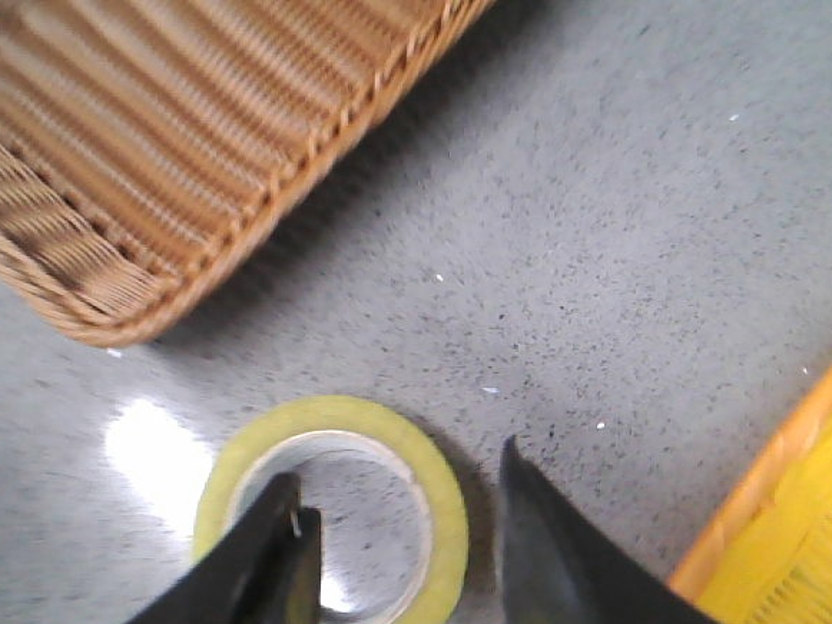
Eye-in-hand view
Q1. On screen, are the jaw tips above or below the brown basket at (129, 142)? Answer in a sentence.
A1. The jaw tips appear below the brown basket at (129, 142) in the photo.

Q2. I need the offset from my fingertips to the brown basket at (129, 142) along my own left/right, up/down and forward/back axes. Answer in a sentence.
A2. You'd move 13.9 centimeters left, 3.2 centimeters up and 27.4 centimeters forward.

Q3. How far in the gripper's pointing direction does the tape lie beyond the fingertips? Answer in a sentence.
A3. That'd be 15.6 centimeters.

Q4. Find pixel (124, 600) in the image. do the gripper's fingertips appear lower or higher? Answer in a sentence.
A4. In the image, the gripper's fingertips appear higher than pixel (124, 600).

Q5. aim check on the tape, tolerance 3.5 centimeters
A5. Nope

